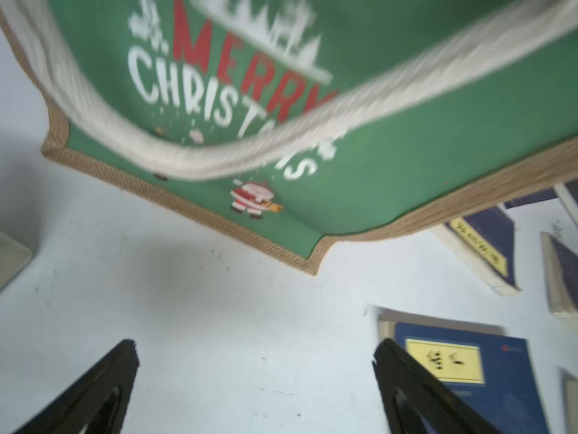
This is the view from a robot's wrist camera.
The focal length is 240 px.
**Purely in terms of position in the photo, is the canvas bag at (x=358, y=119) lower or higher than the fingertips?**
The canvas bag at (x=358, y=119) is higher in the photo.

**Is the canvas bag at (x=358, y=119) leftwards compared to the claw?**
No

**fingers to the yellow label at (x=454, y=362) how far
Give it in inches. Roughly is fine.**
approx 10 in

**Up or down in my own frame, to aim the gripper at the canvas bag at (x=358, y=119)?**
You'd move up.

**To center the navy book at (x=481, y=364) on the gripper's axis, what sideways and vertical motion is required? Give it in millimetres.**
You'd move 224 mm right and 145 mm down.

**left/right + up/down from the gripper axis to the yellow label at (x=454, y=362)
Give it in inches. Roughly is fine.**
You'd move 8 in right and 5 in down.

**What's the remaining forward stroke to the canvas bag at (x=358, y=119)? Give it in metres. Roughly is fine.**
Around 0.05 m to go.

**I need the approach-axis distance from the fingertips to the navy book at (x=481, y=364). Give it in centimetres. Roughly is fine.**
Looks like 9 cm.

